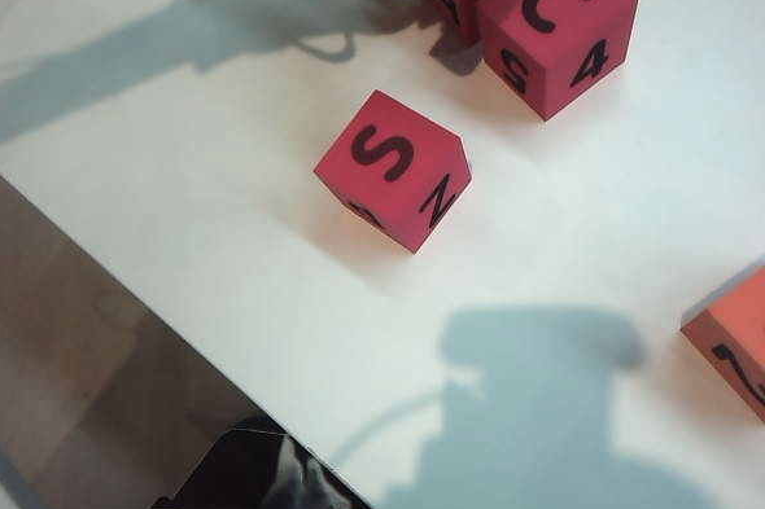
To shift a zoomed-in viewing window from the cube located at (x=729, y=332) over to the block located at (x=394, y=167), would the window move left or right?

left

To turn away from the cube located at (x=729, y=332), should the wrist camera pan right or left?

left

